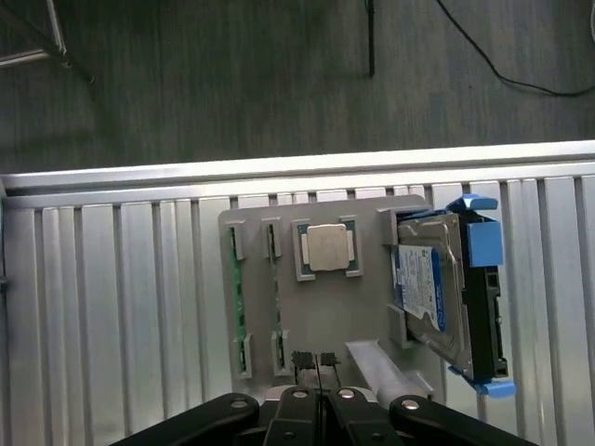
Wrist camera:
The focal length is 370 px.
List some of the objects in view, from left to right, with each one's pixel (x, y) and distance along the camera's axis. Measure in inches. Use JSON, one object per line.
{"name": "metal stand leg", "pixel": [55, 48], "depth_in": 40.0}
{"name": "green memory module", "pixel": [238, 297], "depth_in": 13.6}
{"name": "green memory module", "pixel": [272, 256], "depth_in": 13.4}
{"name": "gray plastic tray", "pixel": [323, 313], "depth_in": 14.2}
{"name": "metal stand leg", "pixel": [370, 12], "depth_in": 43.3}
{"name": "hard drive", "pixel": [444, 263], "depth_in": 9.5}

